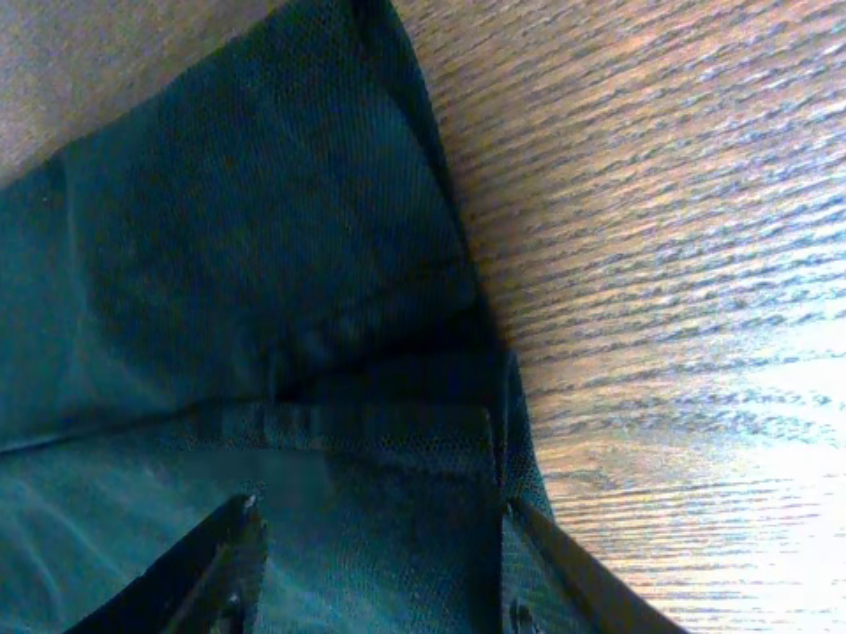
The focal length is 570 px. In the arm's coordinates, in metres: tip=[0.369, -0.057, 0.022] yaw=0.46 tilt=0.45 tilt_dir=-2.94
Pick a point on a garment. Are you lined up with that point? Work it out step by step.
Garment: pixel (187, 333)
Going straight down, the gripper lands at: (414, 470)
Error right in the image: about -0.057 m
Error up in the image: about 0.017 m
Image right, in the arm's axes = (cos(yaw), sin(yaw)) = (cos(0.46), sin(0.46)) = (0.896, 0.444)
Image up, in the arm's axes = (-sin(yaw), cos(yaw)) = (-0.444, 0.896)
Move = error right * image right + error up * image up = -0.057 * (0.896, 0.444) + 0.017 * (-0.444, 0.896) = (-0.059, -0.010) m
New position = tip + move = (0.369, -0.057) + (-0.059, -0.010) = (0.310, -0.067) m
Distance to move = sqrt((-0.059)^2 + (-0.010)^2) = 0.060 m
Lined up (within 0.02 m)? 0.060 >= 0.02, so no
